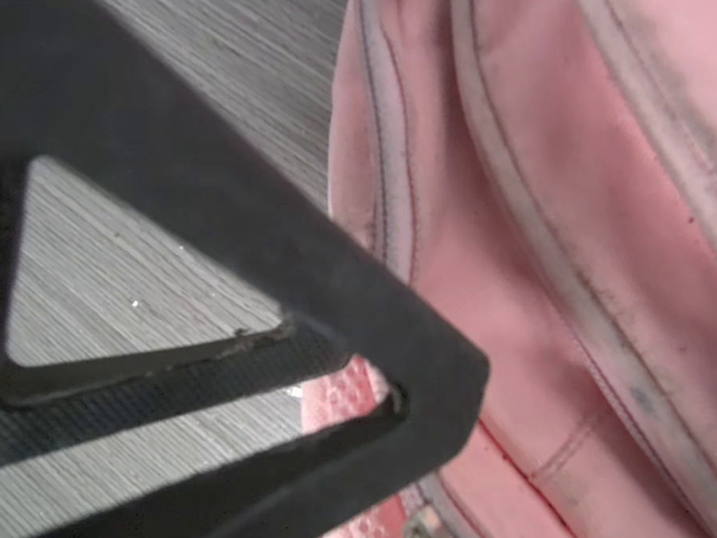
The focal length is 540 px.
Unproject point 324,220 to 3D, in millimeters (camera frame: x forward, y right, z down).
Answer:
(59, -3, -4)

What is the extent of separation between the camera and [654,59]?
9.8 centimetres

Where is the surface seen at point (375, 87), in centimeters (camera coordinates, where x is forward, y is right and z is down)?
(11.6, 0.4, -3.4)

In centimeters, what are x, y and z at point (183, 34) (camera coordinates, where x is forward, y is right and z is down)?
(20.9, -6.0, -7.6)

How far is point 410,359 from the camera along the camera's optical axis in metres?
0.069

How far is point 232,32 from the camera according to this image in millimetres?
202

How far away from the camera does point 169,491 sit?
6.2 cm

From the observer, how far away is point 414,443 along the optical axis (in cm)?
7.2

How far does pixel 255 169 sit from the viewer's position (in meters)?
0.054

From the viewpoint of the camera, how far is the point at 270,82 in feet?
0.638

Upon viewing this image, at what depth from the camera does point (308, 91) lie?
189 millimetres

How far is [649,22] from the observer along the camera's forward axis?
0.099 metres
